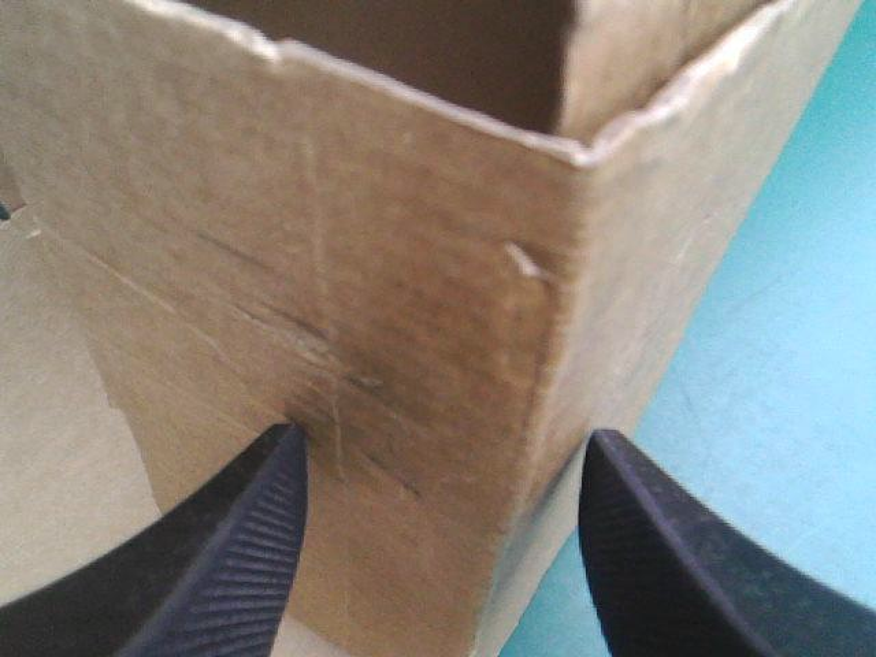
> Seen from my wrist camera, is the brown box at pixel (457, 286) above or below my line, and how far? Give it in cm. Answer in JSON. Positive means down.
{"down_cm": -4.6}
> Estimate depth: the brown box at pixel (457, 286). Give it in cm. Answer in JSON.
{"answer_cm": 8.1}
